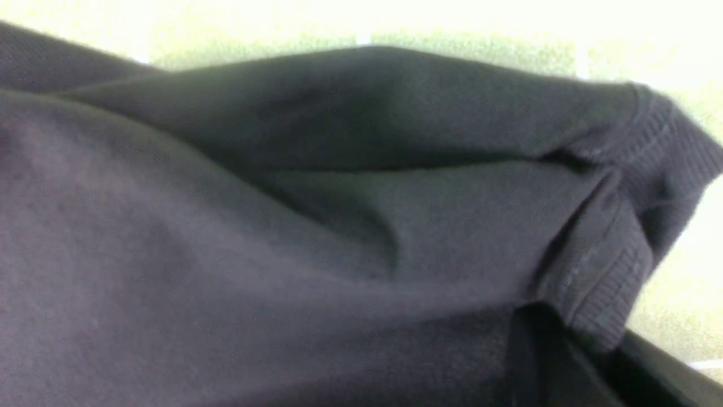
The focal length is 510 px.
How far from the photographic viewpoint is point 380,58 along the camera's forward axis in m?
0.11

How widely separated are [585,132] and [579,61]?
2.0cm

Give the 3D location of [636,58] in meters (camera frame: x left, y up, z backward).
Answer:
(-0.060, 0.035, -0.117)

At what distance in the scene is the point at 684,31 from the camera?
0.12m

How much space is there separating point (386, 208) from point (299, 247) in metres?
0.02

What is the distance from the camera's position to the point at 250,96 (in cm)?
11.1

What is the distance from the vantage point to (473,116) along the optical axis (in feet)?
0.36

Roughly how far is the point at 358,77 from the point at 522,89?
35 millimetres

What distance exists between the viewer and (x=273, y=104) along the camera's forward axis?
0.367 ft

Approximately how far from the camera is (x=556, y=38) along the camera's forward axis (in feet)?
0.38

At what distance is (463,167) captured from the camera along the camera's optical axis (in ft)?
0.38

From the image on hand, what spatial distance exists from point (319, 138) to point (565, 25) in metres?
0.06

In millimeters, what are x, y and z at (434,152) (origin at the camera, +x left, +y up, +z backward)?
(-14, 13, -114)

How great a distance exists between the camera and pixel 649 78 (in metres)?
0.12
